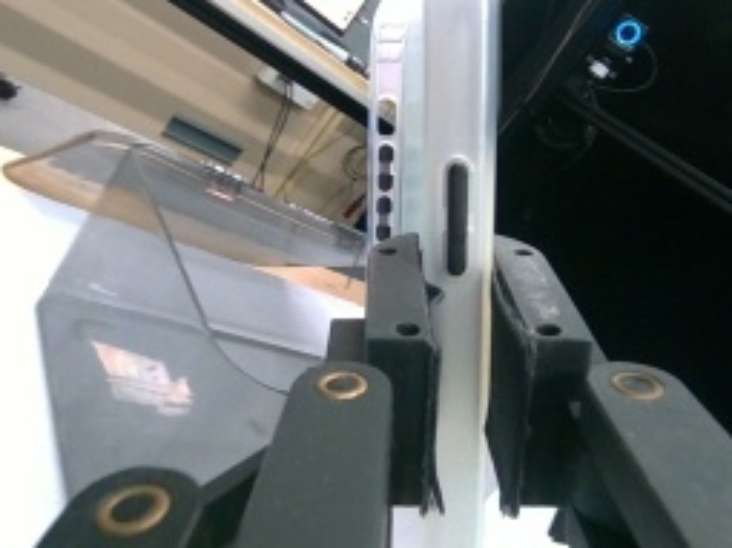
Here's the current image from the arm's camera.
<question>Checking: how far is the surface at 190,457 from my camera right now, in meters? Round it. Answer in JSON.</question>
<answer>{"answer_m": 0.21}</answer>
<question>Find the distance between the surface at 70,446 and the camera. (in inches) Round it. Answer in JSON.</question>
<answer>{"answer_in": 10}</answer>
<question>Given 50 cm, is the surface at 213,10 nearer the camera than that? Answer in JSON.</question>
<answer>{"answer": false}</answer>
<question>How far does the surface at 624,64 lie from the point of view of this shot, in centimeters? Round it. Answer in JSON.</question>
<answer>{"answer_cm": 143}</answer>
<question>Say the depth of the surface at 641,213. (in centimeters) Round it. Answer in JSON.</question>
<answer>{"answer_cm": 136}</answer>
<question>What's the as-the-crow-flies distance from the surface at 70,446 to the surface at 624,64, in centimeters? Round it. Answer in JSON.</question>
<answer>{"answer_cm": 149}</answer>
